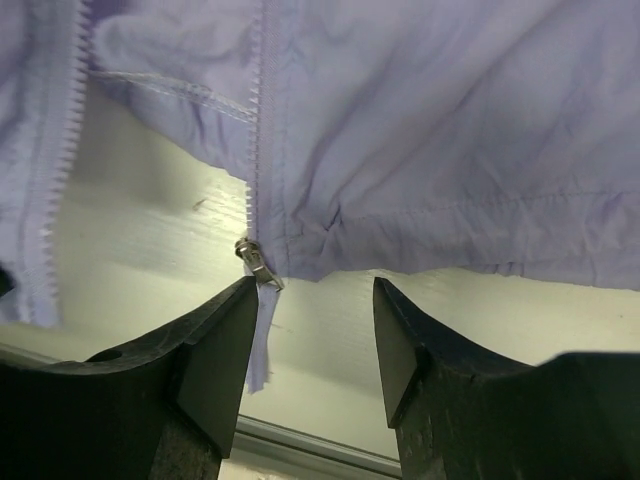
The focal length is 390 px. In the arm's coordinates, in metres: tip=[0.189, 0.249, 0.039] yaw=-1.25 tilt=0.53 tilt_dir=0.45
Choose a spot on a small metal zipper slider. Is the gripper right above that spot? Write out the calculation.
Small metal zipper slider: at (247, 249)
Where the gripper would land: (319, 263)
Offset right in the image ≈ -0.031 m
Offset up in the image ≈ 0.005 m
Image right, in the arm's axes = (cos(yaw), sin(yaw)) = (cos(-1.25), sin(-1.25)) = (0.315, -0.949)
Image up, in the arm's axes = (-sin(yaw), cos(yaw)) = (0.949, 0.315)
Move = offset right × image right + offset up × image up = -0.031 × (0.315, -0.949) + 0.005 × (0.949, 0.315) = (-0.005, 0.031) m
New position = tip + move = (0.189, 0.249) + (-0.005, 0.031) = (0.184, 0.280) m
Distance to move = √((-0.005)² + 0.031²) = 0.031 m
Lined up (within 0.02 m)? 0.031 ≥ 0.02, so no
